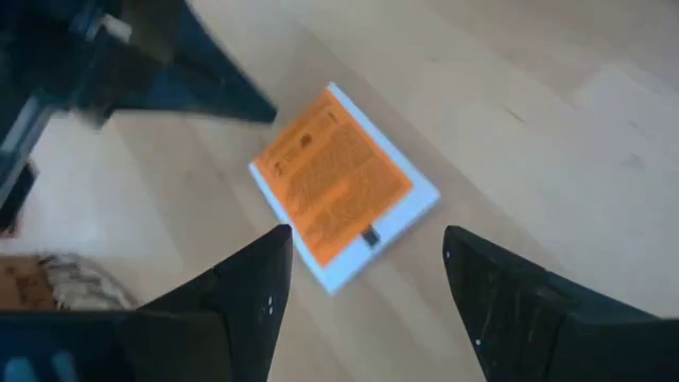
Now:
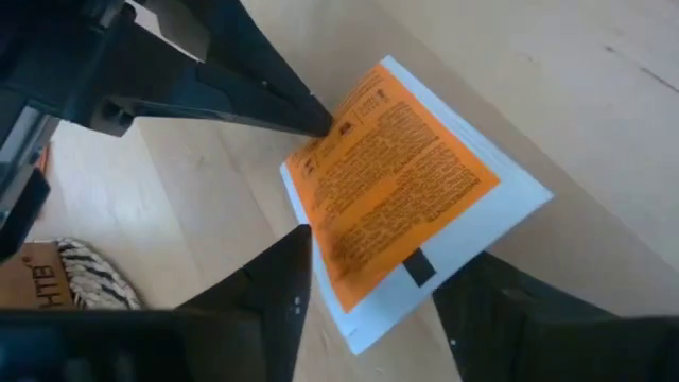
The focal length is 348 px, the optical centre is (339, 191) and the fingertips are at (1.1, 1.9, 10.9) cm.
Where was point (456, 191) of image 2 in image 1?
[389, 191]
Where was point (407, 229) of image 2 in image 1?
[361, 213]
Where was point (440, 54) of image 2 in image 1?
[369, 84]
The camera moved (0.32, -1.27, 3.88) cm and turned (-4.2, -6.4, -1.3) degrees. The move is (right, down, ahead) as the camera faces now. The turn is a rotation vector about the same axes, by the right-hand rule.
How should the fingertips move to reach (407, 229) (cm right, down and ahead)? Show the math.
Same point in image 1: (361, 213)
Lens distortion: small
Without the rotation = (361, 213) rotated by (4.2, 6.4, 1.3) degrees = (400, 189)
Disparity in y = 189 − 229 = -40 px
Pixels from centre = 189 − 191 = -2 px
Depth = (focal length × move down − pixels from centre × move ahead) / disparity = (348 × (-1.27) − (-2) × 3.88) / (-40) = (-441.96 − (-7.76)) / (-40) = -434.2 / (-40) = 10.9 cm
Right of the camera = (x − centre x) × depth / focal length = (407 − 339) × 10.9 / 348 = 2.1 cm
Down from the camera = (y − centre y) × depth / focal length = (229 − 191) × 10.9 / 348 = 1.2 cm
Offset = (right, down, depth) − fingertips = (2.1, 1.2, 10.9) − (1.1, 1.9, 10.9) = (1.0, -0.7, 0.0) cm
Would the fingertips close on that exact spot? yes
